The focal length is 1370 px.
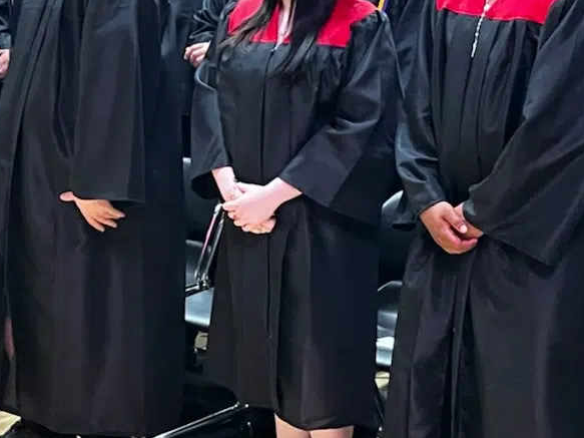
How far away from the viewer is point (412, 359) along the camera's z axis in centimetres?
348

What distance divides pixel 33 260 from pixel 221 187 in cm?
79

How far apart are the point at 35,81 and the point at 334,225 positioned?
107 centimetres

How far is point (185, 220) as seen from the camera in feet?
15.4

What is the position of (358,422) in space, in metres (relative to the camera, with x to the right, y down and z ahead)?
(0.18, 0.57, 3.84)

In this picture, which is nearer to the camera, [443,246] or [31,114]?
[443,246]

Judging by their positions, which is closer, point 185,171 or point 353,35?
point 353,35

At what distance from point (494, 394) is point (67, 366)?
1.49 meters

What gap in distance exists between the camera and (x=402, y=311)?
3542 mm

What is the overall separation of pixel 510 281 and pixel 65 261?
1.51 m

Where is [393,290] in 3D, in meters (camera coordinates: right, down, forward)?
(0.33, 0.23, 4.45)

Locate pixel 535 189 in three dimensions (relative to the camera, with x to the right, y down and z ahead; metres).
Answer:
(0.58, -0.07, 3.23)

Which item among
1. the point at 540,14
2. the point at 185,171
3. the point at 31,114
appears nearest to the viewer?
the point at 540,14

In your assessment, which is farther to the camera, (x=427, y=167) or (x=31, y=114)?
(x=31, y=114)

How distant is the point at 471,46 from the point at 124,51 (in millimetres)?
1143

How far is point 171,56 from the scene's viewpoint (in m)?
4.23

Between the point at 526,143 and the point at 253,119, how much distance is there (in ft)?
2.88

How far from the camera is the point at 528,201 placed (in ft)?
10.6

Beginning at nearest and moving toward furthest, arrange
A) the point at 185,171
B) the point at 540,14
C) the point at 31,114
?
the point at 540,14 < the point at 31,114 < the point at 185,171

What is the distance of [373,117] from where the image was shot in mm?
3700

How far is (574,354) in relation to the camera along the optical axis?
10.8 ft

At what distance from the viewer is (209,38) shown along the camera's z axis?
216 inches

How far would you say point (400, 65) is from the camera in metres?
4.68
